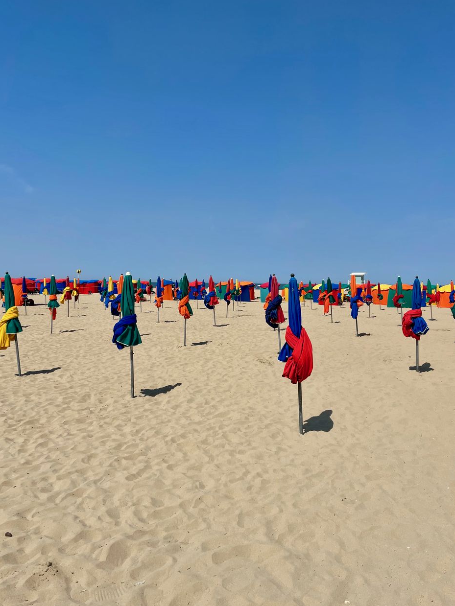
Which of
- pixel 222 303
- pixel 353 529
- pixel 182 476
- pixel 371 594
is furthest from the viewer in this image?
pixel 222 303

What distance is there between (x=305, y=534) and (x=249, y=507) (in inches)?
34.7

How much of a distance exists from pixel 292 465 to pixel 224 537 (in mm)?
2195

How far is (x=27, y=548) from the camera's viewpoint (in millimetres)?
4085

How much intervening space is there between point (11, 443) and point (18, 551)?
3323 mm

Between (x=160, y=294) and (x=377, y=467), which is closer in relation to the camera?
(x=377, y=467)

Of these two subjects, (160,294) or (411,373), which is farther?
(160,294)

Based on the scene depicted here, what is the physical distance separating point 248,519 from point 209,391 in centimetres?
549

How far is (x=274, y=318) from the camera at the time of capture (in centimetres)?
1022

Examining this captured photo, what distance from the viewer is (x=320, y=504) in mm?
5110

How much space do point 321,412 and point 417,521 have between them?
394 centimetres

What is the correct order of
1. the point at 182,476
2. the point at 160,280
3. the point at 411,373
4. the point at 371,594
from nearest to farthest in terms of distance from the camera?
the point at 371,594
the point at 182,476
the point at 411,373
the point at 160,280

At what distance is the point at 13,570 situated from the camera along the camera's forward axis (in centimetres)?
378

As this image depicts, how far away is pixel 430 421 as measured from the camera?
26.4 ft

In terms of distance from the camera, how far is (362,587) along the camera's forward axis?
146 inches

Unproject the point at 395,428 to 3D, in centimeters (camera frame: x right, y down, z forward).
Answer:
(377, 283, 772)

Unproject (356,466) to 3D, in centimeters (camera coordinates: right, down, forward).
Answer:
(233, 295, 621)

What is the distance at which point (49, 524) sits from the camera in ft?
14.9

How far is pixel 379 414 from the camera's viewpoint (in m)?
8.47

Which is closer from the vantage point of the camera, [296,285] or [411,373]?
[296,285]

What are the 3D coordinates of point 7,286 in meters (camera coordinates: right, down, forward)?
(-7.52, -0.55, 11.63)

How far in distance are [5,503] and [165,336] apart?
14.8 meters

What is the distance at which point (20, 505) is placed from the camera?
4.89m
